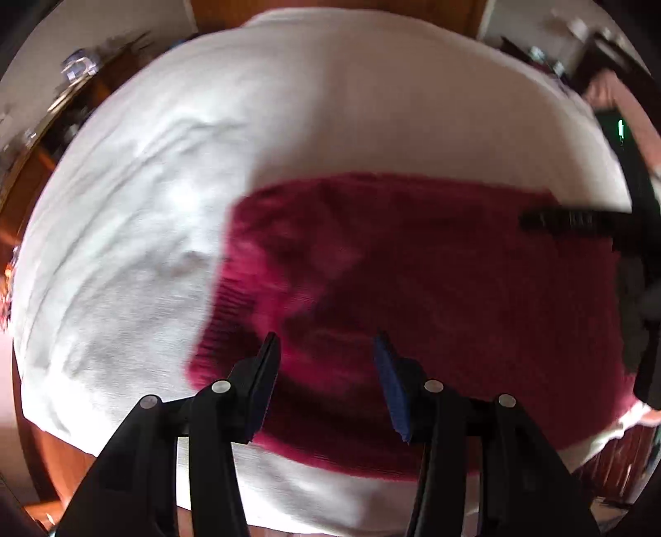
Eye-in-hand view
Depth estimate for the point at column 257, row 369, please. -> About 8.8 cm
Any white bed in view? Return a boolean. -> True
